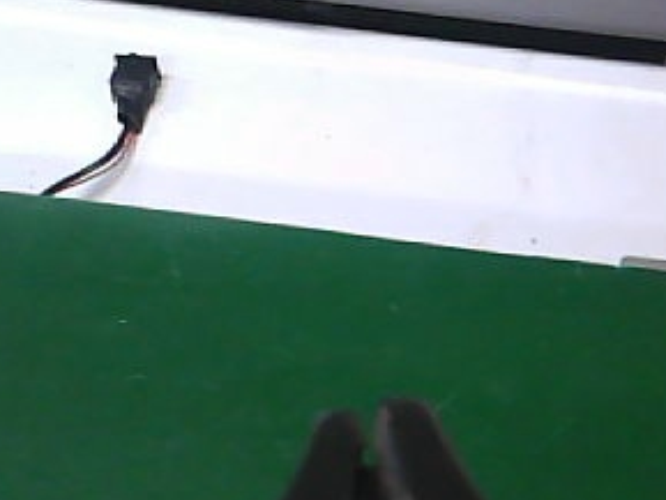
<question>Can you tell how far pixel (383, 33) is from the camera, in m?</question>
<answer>The camera sees pixel (383, 33) at a depth of 0.559 meters.</answer>
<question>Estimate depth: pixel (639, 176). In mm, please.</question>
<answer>The z-distance from the camera to pixel (639, 176) is 500 millimeters.</answer>
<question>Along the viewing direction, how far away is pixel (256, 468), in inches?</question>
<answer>Pixel (256, 468) sits 14.1 inches from the camera.</answer>
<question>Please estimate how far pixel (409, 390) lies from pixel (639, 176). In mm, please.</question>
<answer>A straight line from pixel (409, 390) to pixel (639, 176) would be 189 millimeters long.</answer>
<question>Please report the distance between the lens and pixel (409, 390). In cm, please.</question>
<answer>Measured from the camera, pixel (409, 390) is 36.9 centimeters away.</answer>
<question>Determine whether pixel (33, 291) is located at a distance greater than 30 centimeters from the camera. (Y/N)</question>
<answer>Y.</answer>
